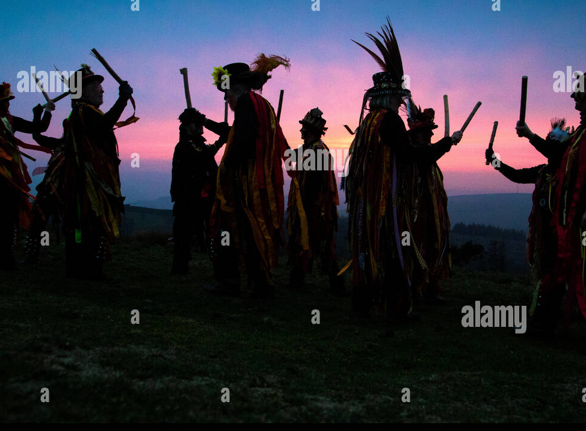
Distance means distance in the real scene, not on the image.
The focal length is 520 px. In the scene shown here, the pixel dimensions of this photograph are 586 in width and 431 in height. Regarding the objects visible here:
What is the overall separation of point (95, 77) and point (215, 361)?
13.5 feet

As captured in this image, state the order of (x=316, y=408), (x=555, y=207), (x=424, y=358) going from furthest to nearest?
(x=555, y=207)
(x=424, y=358)
(x=316, y=408)

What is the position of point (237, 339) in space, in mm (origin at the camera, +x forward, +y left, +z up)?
(4110, 425, -960)

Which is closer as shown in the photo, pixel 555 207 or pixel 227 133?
pixel 555 207

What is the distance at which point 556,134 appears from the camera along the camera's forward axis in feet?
17.6

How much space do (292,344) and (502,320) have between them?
7.99 ft

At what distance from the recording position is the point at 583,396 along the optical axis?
3.09 m

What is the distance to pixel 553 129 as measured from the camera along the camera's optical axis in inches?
222

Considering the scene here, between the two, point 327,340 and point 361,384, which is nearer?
point 361,384

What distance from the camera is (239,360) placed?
3476mm

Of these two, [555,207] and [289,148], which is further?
[289,148]

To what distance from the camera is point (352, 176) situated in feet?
17.4

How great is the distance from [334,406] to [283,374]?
0.59 m

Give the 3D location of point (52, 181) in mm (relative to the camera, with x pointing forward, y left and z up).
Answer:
(6496, 2960, 424)

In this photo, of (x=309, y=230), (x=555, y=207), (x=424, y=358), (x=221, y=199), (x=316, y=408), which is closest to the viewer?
(x=316, y=408)

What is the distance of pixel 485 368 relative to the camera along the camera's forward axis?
12.0 ft

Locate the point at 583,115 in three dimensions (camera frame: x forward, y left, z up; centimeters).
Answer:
(453, -264, 91)

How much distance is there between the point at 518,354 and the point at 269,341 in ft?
6.41

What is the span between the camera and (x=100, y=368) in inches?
114

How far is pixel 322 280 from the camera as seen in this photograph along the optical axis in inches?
305

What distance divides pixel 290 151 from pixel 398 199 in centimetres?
166

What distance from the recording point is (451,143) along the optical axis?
4990 millimetres

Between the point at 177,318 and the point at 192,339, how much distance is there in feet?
2.68
